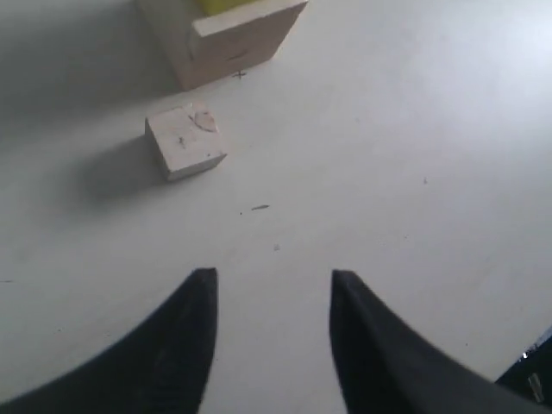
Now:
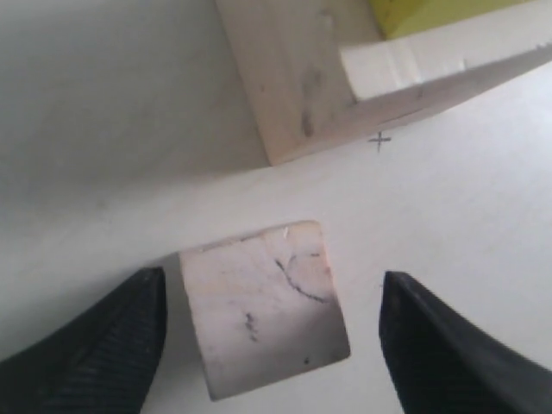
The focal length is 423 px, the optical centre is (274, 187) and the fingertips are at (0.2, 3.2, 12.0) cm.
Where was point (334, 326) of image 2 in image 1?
[217, 141]
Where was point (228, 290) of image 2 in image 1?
[169, 128]
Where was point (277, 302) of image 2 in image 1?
[191, 132]
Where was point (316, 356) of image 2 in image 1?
[213, 153]
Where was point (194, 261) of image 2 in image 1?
[153, 118]
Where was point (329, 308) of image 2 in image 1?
[214, 134]
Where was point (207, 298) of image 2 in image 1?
[161, 132]
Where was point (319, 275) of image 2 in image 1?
[208, 121]
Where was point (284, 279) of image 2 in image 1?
[193, 123]
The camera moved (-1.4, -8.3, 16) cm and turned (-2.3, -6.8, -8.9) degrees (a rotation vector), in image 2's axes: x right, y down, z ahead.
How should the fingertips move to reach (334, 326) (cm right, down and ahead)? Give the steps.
Match in image 1: (217, 141)
Lens distortion: small
Corrected for the turn = (217, 141) rotated by (2.3, 6.8, 8.9) degrees = (276, 120)
Shift in y = 120 - 326 = -206 px
Pixels from centre = 120 - 187 = -67 px
Depth = (focal length * move down - pixels from centre * move ahead) / shift = (423 * (-8.3) - (-67) * 16) / (-206) = (-3510.9 - (-1072)) / (-206) = -2438.9 / (-206) = 11.8 cm
Right of the camera = (x - centre x) * depth / focal length = (334 - 274) * 11.8 / 423 = 1.7 cm
Down from the camera = (y - centre y) * depth / focal length = (326 - 187) * 11.8 / 423 = 3.9 cm
From the fingertips = (right, down, depth) - fingertips = (1.7, 3.9, 11.8) - (0.2, 3.2, 12.0) = (1.5, 0.7, -0.2) cm
Between the fingers? yes
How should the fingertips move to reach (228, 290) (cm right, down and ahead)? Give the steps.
Match in image 1: (169, 128)
Lens distortion: small
Corrected for the turn = (169, 128) rotated by (2.3, 6.8, 8.9) degrees = (232, 101)
Shift in y = 101 - 290 = -189 px
Pixels from centre = 101 - 187 = -86 px
Depth = (focal length * move down - pixels from centre * move ahead) / shift = (423 * (-8.3) - (-86) * 16) / (-189) = (-3510.9 - (-1376)) / (-189) = -2134.9 / (-189) = 11.3 cm
Right of the camera = (x - centre x) * depth / focal length = (228 - 274) * 11.3 / 423 = -1.2 cm
Down from the camera = (y - centre y) * depth / focal length = (290 - 187) * 11.3 / 423 = 2.8 cm
From the fingertips = (right, down, depth) - fingertips = (-1.2, 2.8, 11.3) - (0.2, 3.2, 12.0) = (-1.4, -0.4, -0.7) cm
Between the fingers? yes
